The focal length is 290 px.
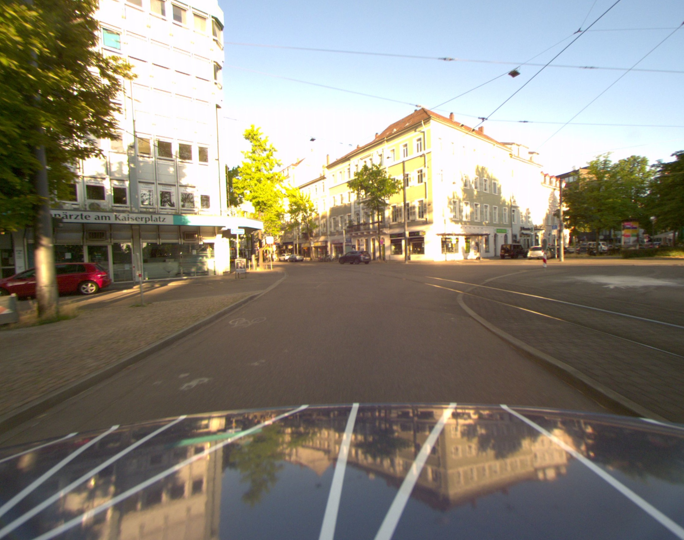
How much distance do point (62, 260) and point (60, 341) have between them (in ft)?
68.1

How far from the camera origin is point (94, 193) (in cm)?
1914

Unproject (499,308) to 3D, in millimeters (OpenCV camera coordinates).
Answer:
(4519, 1089, 8031)

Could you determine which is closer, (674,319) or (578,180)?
(674,319)

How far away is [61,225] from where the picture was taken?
850 cm

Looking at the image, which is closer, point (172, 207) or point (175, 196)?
point (175, 196)

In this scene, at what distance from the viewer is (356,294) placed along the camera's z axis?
11453 mm

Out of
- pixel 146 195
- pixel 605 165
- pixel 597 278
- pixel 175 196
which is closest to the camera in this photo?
pixel 597 278

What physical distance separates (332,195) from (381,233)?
15062 mm

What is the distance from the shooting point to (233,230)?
18.8 metres

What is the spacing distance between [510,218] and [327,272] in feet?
123

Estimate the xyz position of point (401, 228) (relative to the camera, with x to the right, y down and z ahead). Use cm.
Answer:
(813, -561, 3826)

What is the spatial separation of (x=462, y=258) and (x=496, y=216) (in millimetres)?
12359

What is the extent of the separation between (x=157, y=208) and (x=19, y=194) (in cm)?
1265

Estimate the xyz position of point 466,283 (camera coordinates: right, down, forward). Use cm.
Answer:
(576, 63, 1290)

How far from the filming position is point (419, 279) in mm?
15401

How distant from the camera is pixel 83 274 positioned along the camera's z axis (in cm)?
1325

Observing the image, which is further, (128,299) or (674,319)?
(128,299)

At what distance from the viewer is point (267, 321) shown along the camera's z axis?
742 cm

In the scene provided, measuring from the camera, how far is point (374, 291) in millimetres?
11905

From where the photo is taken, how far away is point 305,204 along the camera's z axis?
48677 millimetres

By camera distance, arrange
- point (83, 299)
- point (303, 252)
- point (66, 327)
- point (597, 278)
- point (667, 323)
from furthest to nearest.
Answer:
point (303, 252), point (83, 299), point (597, 278), point (66, 327), point (667, 323)

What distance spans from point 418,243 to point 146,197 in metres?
34.4
